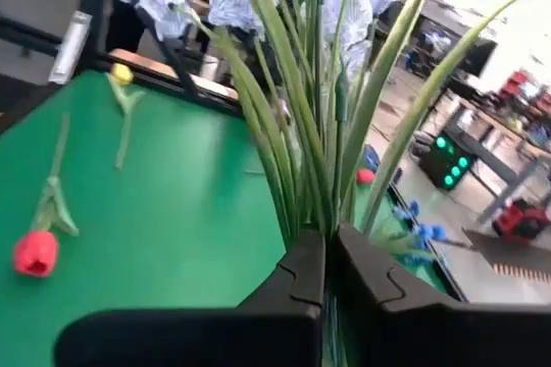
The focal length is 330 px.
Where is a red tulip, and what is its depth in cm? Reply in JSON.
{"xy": [37, 248], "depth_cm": 30.9}
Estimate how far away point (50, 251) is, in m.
0.32
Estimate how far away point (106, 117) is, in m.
0.58
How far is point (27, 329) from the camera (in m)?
0.28
